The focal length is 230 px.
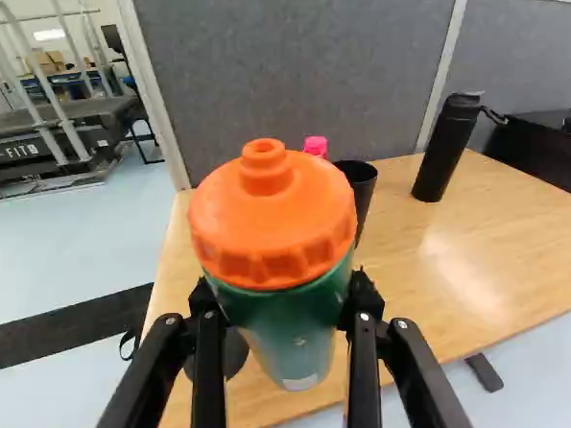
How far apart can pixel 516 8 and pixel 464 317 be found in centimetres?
96.5

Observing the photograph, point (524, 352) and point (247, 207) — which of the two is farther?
point (524, 352)

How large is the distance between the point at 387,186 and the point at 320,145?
289mm

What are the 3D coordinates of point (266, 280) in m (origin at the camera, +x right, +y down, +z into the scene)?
(-0.006, 0.022, 0.074)

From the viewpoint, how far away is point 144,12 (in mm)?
480

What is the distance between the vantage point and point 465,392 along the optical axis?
0.795 metres

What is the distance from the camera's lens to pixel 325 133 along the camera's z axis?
74.6 centimetres

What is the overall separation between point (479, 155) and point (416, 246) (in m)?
0.629

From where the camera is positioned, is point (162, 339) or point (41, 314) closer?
point (162, 339)

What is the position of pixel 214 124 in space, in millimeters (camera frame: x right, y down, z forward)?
(-199, -251, 641)

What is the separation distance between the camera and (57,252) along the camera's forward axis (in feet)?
4.963

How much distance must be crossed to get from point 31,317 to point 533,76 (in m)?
2.487

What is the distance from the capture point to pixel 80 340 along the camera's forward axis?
3.349ft

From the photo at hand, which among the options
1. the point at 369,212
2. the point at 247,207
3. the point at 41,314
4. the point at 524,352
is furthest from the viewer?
the point at 41,314

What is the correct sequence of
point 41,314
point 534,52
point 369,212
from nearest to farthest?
1. point 369,212
2. point 534,52
3. point 41,314

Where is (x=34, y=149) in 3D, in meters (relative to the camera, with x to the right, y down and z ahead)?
(-2.269, -0.586, 2.000)

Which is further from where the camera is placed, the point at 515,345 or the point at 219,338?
the point at 515,345

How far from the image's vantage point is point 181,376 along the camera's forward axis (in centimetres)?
29.7

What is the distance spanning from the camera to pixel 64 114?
1819 millimetres

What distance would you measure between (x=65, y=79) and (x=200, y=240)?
6.065 m

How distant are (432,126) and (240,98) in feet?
2.278

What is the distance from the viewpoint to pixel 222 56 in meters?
0.562

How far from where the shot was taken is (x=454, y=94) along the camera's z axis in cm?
48.6
